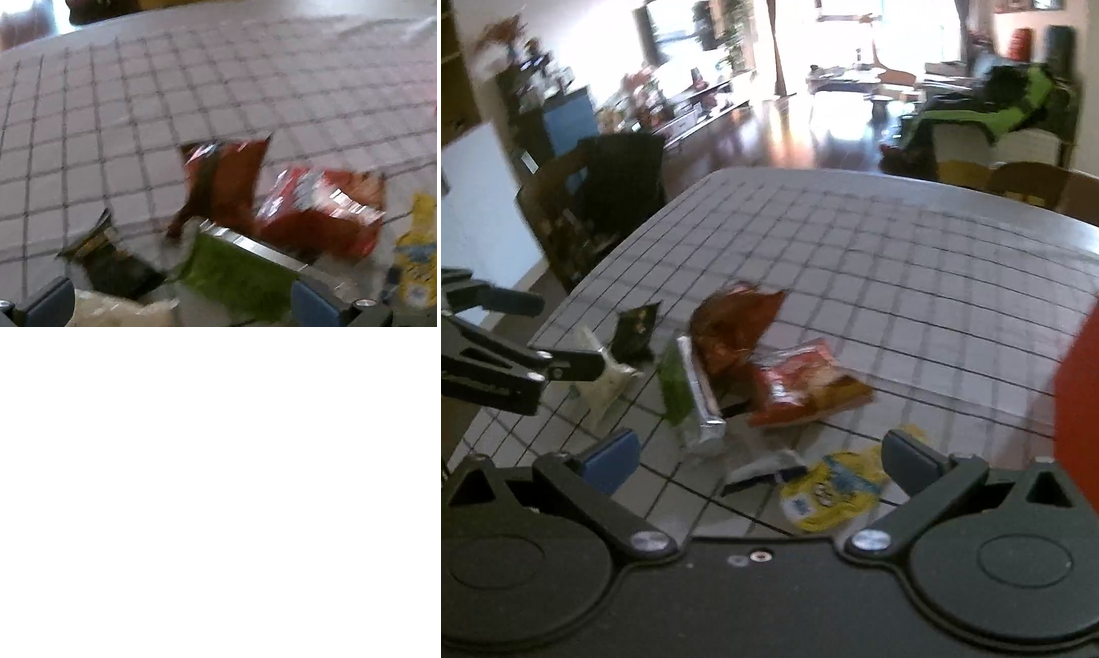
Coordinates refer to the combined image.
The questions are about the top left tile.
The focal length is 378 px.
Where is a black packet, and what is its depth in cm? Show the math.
Position in the image: (110, 258)
Endpoints: (85, 234), (142, 296)
Span in pixels = sqrt((142 - 85)**2 + (296 - 234)**2) = 84 px
True span ~ 6.3 cm
Distance from the camera = focal length * true span / span in pixels = 378 * 6.3 / 84 = 28.4 cm
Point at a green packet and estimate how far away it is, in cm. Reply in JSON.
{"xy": [232, 279], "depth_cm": 25.2}
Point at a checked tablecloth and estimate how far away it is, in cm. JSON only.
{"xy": [137, 98], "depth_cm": 43.2}
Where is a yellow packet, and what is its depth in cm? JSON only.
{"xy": [419, 254], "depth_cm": 26.9}
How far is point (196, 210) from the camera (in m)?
0.278
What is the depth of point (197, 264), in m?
0.262
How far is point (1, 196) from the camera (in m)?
0.345
